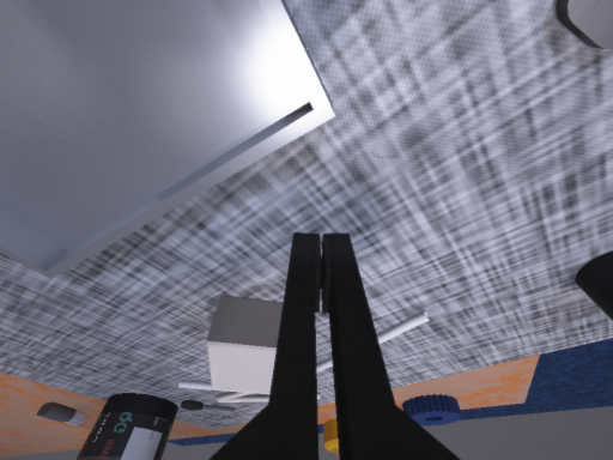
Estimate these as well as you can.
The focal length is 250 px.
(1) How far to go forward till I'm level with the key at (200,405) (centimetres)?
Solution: 3.2 cm.
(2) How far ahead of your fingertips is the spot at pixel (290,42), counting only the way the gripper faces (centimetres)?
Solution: Roughly 0.7 cm.
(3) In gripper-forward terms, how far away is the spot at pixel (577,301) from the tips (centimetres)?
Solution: Around 2.5 cm to go.
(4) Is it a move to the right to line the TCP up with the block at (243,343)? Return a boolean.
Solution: False
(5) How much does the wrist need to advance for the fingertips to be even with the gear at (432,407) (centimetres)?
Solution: About 2.3 cm.
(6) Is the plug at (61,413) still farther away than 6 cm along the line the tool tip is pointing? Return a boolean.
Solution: False
